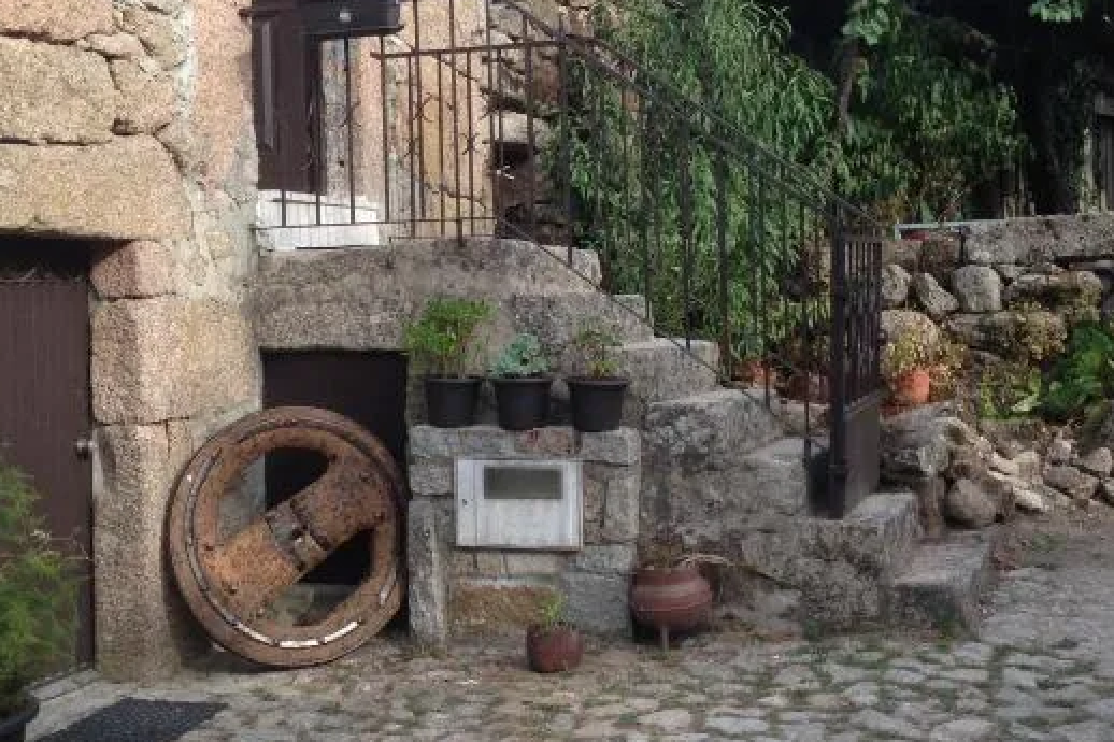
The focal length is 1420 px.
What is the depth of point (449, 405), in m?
4.949
